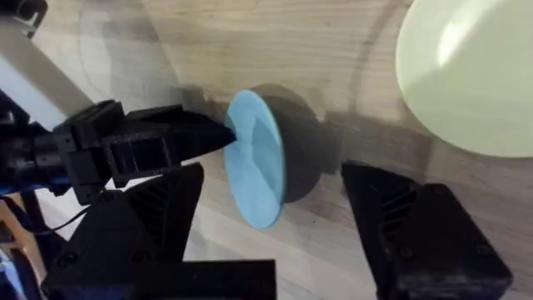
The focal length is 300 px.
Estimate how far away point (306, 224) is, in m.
0.281
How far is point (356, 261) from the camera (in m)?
0.263
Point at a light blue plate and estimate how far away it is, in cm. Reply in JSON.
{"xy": [254, 155], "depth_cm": 25.8}
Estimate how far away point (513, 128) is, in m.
0.167
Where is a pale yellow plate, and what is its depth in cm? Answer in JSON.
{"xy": [465, 49], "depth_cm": 17.0}
